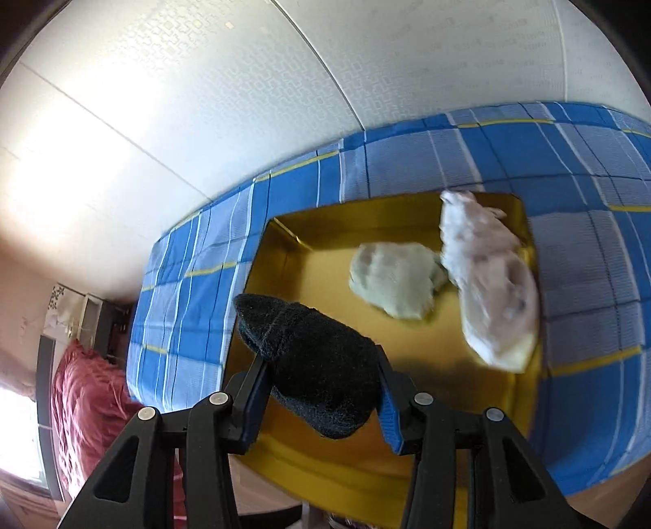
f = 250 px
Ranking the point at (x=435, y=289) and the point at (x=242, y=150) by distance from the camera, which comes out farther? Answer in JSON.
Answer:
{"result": "point at (x=242, y=150)"}
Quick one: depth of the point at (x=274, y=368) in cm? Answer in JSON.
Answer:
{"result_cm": 9.9}
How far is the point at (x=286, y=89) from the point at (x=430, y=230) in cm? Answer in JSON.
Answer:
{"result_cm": 28.4}
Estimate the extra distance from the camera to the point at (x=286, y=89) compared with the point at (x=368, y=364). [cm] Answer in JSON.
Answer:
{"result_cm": 18.4}
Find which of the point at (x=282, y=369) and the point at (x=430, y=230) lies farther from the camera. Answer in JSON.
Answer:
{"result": "point at (x=430, y=230)"}
